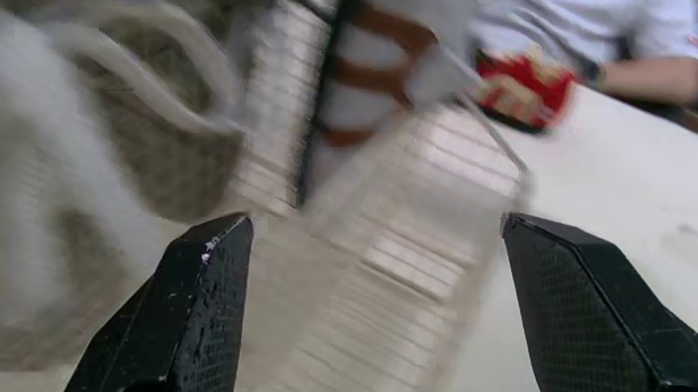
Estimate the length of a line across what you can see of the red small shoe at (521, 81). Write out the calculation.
Actual size: about 9.0 cm
Edge pixels: (504, 122), (536, 48)
Apparent size = sqrt((536 - 504)^2 + (122 - 48)^2) = 81 px
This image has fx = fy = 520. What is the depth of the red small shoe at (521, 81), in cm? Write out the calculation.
Depth = focal length * actual size / apparent size = 520 * 9.0 / 81 = 57.8 cm
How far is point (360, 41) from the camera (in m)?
0.20
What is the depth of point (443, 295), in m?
0.35
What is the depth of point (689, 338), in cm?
6.1
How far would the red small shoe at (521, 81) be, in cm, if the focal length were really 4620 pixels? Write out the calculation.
Depth = focal length * actual size / apparent size = 4620 * 9.0 / 81 = 513.3 cm
